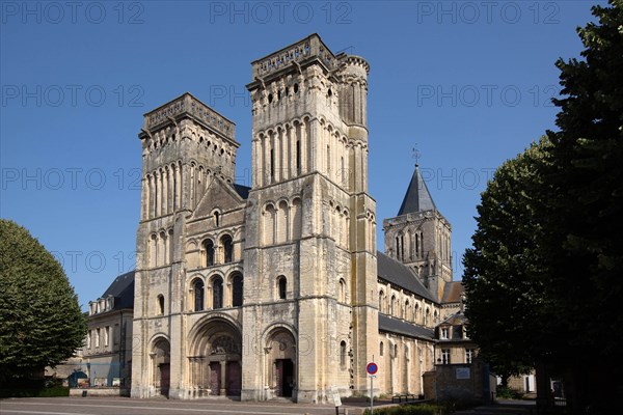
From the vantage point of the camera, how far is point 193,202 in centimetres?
4441

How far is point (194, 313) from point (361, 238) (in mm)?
12340

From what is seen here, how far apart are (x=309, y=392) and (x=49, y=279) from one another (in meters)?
20.9

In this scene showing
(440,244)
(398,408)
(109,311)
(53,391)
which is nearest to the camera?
(398,408)

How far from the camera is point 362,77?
43.5 metres

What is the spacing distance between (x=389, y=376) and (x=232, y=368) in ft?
40.1

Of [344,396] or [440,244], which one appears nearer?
[344,396]

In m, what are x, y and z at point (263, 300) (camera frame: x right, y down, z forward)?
(-2.98, 5.73, 37.53)

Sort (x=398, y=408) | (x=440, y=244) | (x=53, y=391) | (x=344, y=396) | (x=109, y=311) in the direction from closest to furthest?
1. (x=398, y=408)
2. (x=344, y=396)
3. (x=53, y=391)
4. (x=109, y=311)
5. (x=440, y=244)

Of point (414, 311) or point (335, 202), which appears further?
point (414, 311)

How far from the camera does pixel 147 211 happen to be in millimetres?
46406

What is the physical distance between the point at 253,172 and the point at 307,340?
38.6ft

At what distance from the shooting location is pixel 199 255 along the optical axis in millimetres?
41969

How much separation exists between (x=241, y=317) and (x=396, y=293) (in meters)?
19.4

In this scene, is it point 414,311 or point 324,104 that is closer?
point 324,104

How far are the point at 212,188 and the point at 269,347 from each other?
482 inches

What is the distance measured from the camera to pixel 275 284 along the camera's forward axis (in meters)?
37.3

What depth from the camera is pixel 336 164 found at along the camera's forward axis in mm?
40406

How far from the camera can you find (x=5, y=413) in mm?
25844

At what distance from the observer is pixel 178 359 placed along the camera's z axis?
1606 inches

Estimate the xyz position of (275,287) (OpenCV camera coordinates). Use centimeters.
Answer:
(-219, 492, 3722)

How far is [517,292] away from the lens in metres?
26.6

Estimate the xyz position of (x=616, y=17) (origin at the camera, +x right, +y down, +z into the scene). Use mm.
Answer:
(7270, -4545, 14516)
